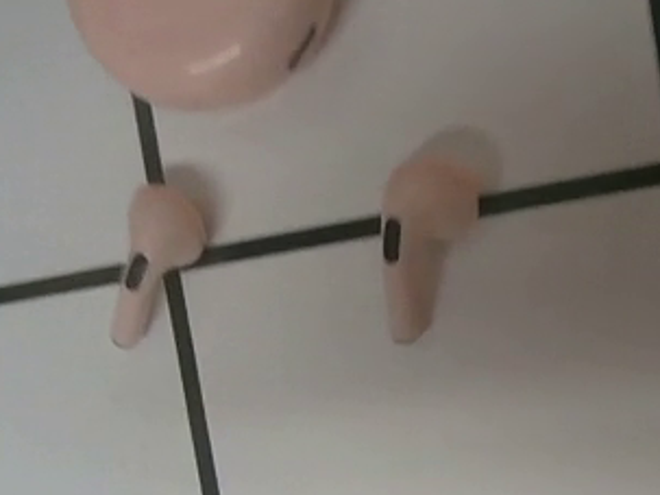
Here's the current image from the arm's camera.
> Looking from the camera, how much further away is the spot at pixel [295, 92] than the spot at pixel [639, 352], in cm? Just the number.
2.4
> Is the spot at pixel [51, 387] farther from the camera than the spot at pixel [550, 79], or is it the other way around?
spot at pixel [51, 387]
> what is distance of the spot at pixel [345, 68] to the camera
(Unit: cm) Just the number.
16.1
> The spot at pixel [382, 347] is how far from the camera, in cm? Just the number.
15.9
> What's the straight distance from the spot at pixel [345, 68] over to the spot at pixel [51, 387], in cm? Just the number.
9.1
